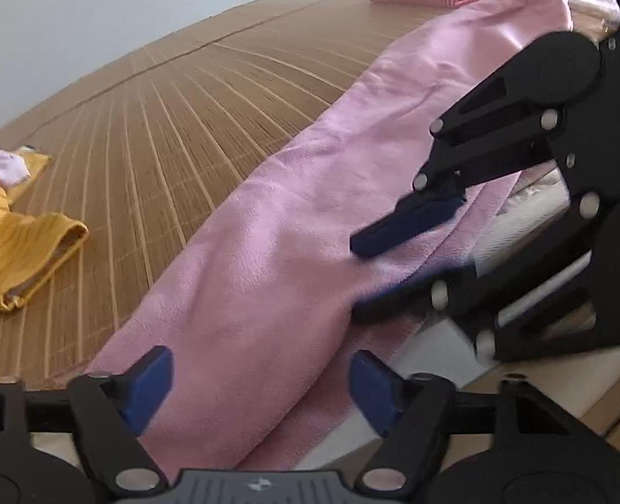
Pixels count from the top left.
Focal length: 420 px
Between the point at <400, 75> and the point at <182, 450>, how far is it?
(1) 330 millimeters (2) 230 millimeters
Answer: (1)
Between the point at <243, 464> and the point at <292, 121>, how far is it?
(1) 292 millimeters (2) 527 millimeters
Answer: (1)
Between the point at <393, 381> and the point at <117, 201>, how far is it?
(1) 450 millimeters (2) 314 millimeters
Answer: (2)
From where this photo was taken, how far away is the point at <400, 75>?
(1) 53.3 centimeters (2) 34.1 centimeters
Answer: (2)
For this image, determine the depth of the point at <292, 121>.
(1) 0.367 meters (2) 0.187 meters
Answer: (1)
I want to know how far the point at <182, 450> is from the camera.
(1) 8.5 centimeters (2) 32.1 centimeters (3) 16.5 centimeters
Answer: (3)
